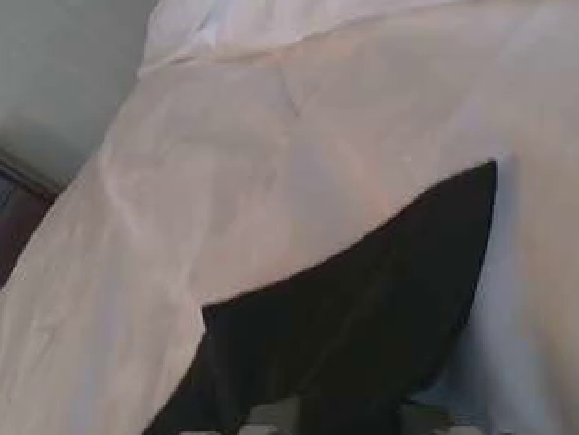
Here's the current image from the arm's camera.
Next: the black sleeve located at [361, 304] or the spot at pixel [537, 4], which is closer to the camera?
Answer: the black sleeve located at [361, 304]
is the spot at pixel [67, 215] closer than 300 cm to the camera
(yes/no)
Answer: yes
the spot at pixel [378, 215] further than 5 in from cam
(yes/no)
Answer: yes
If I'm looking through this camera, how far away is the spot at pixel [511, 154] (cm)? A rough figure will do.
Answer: 27 cm
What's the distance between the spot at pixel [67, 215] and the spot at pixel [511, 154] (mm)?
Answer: 1022 mm
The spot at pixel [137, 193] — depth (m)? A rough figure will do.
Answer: 0.75 m
